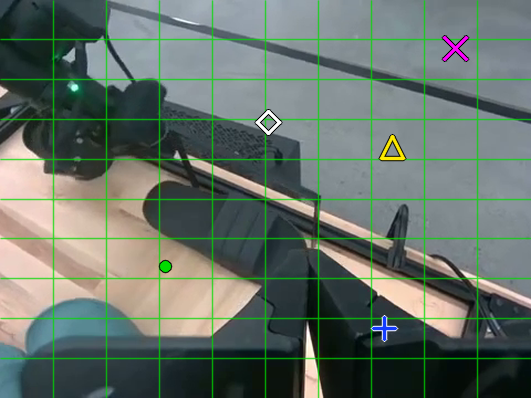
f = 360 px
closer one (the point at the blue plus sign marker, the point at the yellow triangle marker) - the point at the blue plus sign marker
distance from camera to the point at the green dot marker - 48.5 cm
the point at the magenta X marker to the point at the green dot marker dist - 220.3 cm
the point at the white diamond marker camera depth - 186.6 cm
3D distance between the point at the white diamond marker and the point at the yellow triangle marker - 63.0 cm
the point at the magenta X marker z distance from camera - 204.4 cm
